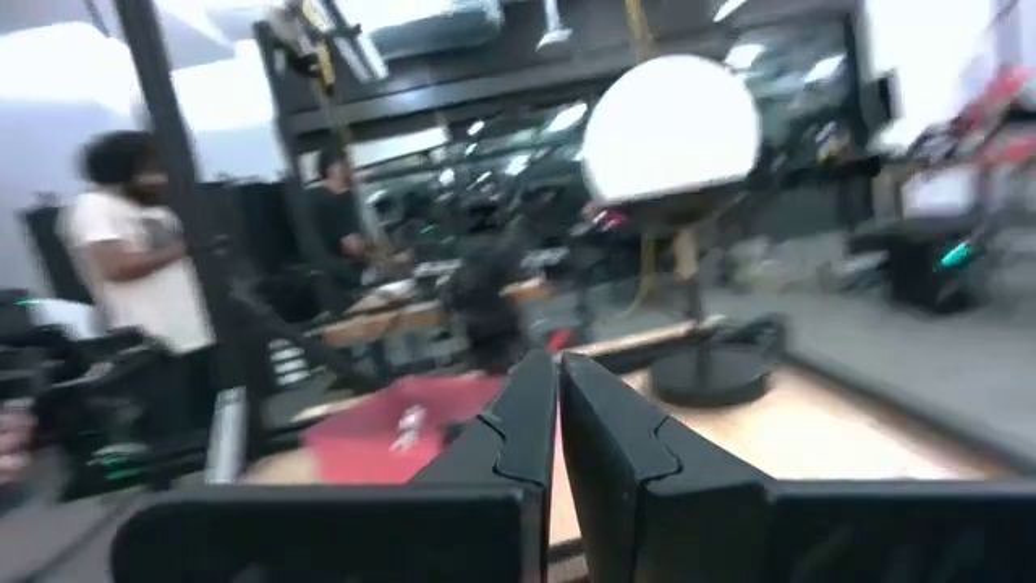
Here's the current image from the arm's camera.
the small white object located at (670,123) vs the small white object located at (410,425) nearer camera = The small white object located at (670,123)
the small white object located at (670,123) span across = 195 mm
